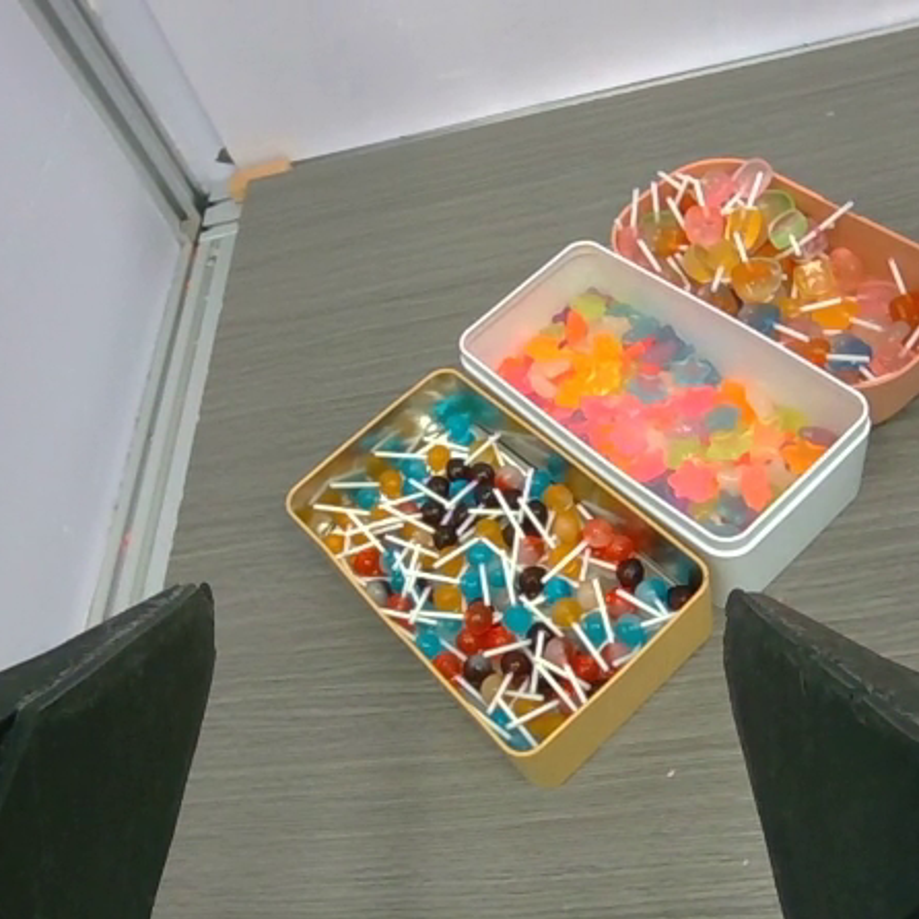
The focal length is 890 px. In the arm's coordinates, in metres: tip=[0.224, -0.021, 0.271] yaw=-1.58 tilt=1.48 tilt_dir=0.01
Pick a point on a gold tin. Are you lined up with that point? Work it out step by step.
Gold tin: pixel (505, 598)
Where the gripper would land if lowered straight down: (628, 902)
Offset right in the picture ≈ -0.044 m
Offset up in the picture ≈ 0.136 m
Picture right, in the arm's axes = (cos(yaw), sin(yaw)) = (cos(-1.58), sin(-1.58)) = (-0.009, -1.000)
Picture up, in the arm's axes = (-sin(yaw), cos(yaw)) = (1.000, -0.009)
Move = offset right · picture right + offset up · picture up = -0.044 · (-0.009, -1.000) + 0.136 · (1.000, -0.009) = (0.136, 0.043) m
Goal = tip + move = (0.224, -0.021) + (0.136, 0.043) = (0.360, 0.022) m
Length of the move = √(0.136² + 0.043²) = 0.143 m
Lined up (within 0.02 m)? 0.143 ≥ 0.02, so no
